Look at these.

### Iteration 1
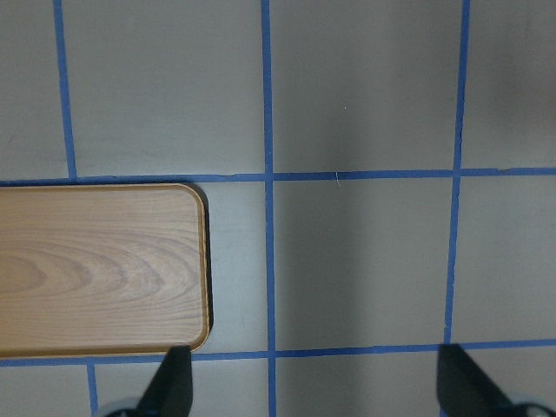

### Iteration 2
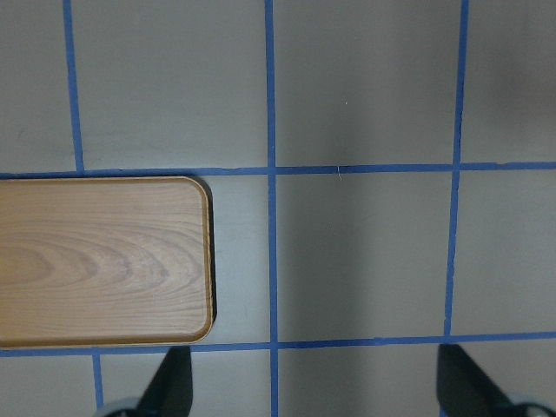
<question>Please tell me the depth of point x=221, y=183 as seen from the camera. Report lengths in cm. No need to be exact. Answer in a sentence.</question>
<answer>Point x=221, y=183 appears at a camera distance of 52 cm.</answer>
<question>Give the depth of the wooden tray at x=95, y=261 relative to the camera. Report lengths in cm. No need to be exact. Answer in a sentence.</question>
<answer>The distance from the camera to the wooden tray at x=95, y=261 is 53 cm.</answer>
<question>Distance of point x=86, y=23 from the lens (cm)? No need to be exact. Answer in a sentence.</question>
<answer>Point x=86, y=23 sits 49 cm from the camera.</answer>
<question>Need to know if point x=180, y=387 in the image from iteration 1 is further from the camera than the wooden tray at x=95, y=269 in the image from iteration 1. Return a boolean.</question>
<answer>false</answer>
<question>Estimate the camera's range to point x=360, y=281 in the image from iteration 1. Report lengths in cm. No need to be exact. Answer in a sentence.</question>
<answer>The distance between the lens and point x=360, y=281 in the image from iteration 1 is 54 cm.</answer>
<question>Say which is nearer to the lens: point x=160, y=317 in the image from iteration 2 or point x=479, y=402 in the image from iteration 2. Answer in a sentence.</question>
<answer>Of point x=160, y=317 in the image from iteration 2 and point x=479, y=402 in the image from iteration 2, the shallower in depth is point x=479, y=402 in the image from iteration 2.</answer>
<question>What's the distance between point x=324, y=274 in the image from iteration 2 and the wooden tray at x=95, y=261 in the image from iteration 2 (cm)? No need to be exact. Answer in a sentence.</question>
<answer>Measured point to point, point x=324, y=274 in the image from iteration 2 and the wooden tray at x=95, y=261 in the image from iteration 2 are 30 cm apart.</answer>
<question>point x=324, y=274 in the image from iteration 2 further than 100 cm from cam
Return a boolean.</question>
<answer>false</answer>
